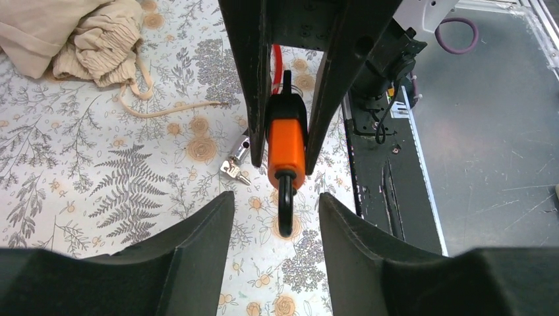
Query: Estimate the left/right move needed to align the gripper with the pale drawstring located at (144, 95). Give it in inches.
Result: left 8.5 in
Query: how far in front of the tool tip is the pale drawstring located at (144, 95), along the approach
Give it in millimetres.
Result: about 286 mm
